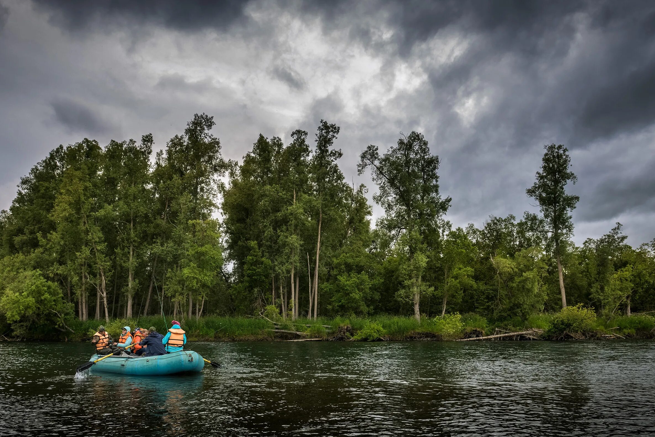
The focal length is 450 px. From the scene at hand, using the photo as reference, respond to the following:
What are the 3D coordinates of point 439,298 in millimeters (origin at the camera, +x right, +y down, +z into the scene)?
(14063, 10142, 57764)

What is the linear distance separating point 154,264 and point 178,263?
5.36 m

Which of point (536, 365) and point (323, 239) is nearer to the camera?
point (536, 365)

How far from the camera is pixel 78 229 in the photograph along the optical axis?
163 ft

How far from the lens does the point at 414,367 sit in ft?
79.5

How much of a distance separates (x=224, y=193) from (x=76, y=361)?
34331 mm

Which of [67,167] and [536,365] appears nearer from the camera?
[536,365]

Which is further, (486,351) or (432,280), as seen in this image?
(432,280)

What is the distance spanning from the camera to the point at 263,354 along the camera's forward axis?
3167 cm

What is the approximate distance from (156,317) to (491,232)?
50624mm

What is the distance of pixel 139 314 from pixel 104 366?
38.5 meters

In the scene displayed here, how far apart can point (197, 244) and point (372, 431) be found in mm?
41919

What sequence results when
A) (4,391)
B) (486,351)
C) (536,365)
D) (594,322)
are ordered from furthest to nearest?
(594,322), (486,351), (536,365), (4,391)

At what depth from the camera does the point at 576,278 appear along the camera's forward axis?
65.3 meters

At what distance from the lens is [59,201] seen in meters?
49.7

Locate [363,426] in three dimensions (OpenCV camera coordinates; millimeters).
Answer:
(932, 5465, 11733)

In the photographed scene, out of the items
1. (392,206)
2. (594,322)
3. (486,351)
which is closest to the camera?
(486,351)

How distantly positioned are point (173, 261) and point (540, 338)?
40.1m

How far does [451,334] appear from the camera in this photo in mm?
45467

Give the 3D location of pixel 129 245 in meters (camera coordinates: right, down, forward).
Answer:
(-23.01, 3.12, 50.70)

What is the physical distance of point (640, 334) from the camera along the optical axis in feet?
150

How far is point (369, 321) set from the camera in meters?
46.2

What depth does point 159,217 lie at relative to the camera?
177 ft
